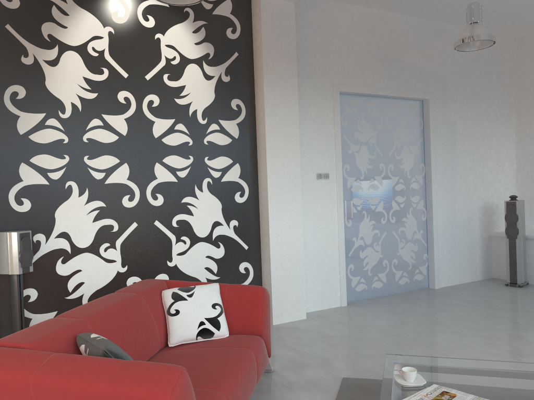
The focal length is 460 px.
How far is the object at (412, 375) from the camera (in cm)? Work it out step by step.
Edge pixels: (394, 373), (426, 382)
Physical span: about 18.0 cm
Span in pixels = sqrt((426 - 394)^2 + (382 - 373)^2) = 33 px
Distance from the camera = focal length * physical span / span in pixels = 460 * 18.0 / 33 = 250.9 cm
